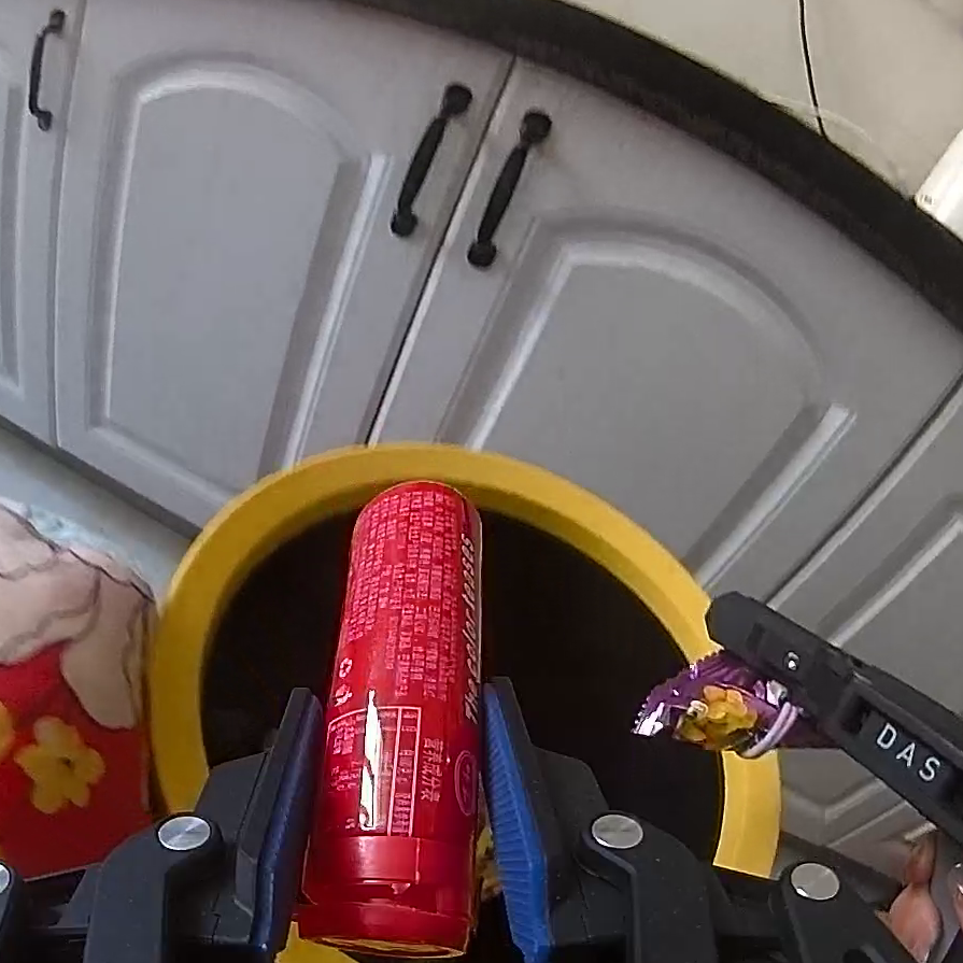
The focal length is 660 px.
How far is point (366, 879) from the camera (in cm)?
8.9
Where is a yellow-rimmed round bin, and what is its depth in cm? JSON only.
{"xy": [593, 612], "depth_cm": 34.9}
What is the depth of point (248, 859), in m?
0.08
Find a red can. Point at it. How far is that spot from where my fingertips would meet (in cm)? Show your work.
Where the fingertips would meet: at (390, 726), depth ~ 13.1 cm
Red can: at (390, 871), depth ~ 8.9 cm
Forward = object depth - fingertip depth = 8.9 - 13.1 = -4.2 cm
Right of the fingertips ~ 0.0 cm
Down from the fingertips ~ 1.2 cm
Straight-line distance = sqrt(forward**2 + right**2 + down**2) = sqrt((-4.2)**2 + 0.0**2 + 1.2**2) = 4.4 cm
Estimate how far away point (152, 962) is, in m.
0.06
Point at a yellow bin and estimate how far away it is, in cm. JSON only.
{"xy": [336, 482], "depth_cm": 30.0}
